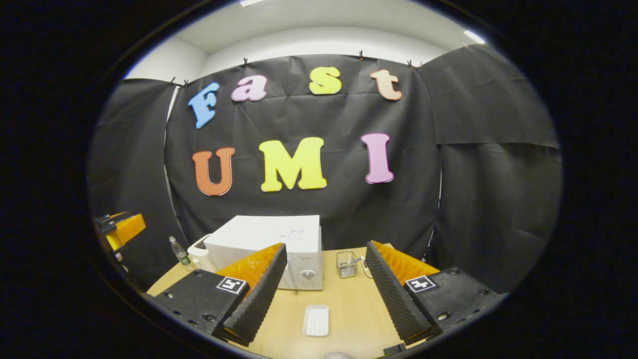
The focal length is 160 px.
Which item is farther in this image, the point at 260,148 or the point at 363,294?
the point at 260,148

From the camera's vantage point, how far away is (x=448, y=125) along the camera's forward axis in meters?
0.659

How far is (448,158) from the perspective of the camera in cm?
71.5

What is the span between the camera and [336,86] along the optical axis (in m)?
0.809

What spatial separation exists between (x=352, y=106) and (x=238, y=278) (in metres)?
0.969

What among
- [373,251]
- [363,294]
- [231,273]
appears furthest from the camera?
[363,294]

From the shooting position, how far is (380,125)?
818mm

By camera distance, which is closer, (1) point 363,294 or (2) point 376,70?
(1) point 363,294

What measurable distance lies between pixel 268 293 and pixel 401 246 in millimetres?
1093

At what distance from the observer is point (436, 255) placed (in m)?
0.802

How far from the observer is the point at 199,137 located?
78.2cm

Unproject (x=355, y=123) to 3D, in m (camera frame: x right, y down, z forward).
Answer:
(0.192, -0.385, 0.832)

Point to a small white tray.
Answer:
[316, 320]

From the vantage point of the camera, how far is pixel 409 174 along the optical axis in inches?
33.50

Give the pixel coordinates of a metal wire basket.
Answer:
(346, 264)

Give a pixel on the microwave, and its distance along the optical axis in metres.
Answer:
(304,260), 0.425 metres

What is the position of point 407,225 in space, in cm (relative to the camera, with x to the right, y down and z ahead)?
(55.4, 30.2, 89.0)

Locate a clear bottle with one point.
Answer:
(178, 251)

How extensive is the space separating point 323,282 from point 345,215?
45.1 centimetres

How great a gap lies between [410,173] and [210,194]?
1247mm

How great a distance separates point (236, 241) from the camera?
46.0 cm

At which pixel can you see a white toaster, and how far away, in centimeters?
(199, 247), 51.8 centimeters
